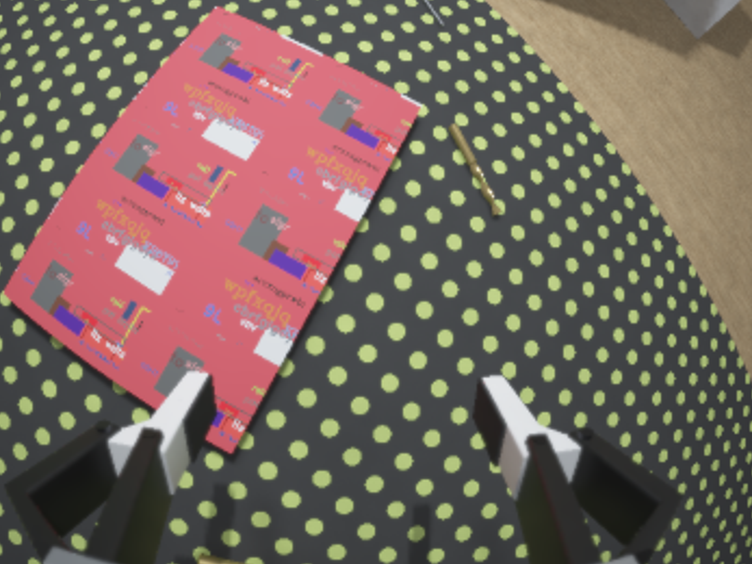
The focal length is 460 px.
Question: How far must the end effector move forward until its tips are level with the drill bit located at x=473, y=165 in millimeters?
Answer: I'd say 145 mm.

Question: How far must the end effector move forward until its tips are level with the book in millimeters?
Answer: I'd say 99 mm.

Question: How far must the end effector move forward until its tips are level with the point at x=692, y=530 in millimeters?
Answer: I'd say 44 mm.

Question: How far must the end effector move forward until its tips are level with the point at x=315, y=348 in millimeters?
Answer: I'd say 83 mm.

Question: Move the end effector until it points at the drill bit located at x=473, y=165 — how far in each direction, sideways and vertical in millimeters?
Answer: Move 81 mm right and 75 mm up.

